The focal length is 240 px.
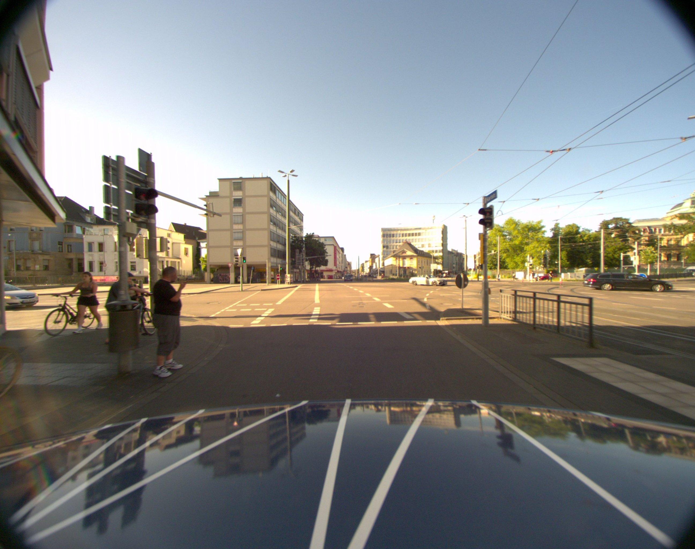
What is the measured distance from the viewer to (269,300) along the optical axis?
51.6 ft

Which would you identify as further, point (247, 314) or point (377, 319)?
point (247, 314)

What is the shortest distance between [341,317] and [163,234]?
5828 centimetres

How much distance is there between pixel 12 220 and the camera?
631 cm

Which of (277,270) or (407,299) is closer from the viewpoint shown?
(407,299)

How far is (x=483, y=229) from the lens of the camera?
625cm

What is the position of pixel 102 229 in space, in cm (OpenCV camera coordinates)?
(-4795, -923, 4751)

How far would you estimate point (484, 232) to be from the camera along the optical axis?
6.35 metres

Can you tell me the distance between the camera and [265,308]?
40.4ft

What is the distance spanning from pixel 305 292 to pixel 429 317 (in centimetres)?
1329

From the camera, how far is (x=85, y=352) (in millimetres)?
5471

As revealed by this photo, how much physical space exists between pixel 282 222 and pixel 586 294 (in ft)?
159

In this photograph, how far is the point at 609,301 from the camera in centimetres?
1241

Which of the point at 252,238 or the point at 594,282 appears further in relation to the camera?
the point at 252,238

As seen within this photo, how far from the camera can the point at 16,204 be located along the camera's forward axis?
4871 millimetres

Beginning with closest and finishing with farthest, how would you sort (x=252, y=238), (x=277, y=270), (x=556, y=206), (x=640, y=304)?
(x=640, y=304) < (x=556, y=206) < (x=252, y=238) < (x=277, y=270)

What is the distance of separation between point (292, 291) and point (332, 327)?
608 inches

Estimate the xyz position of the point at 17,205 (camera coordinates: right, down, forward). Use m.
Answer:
(-6.73, -1.45, 4.95)

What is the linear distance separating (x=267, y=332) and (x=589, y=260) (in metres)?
109

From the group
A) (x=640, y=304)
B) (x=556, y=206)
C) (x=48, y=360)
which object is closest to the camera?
(x=48, y=360)

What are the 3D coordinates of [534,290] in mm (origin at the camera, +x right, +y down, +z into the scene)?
(14965, 1054, 19663)

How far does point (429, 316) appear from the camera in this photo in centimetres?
906

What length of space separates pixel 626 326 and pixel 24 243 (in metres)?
64.2
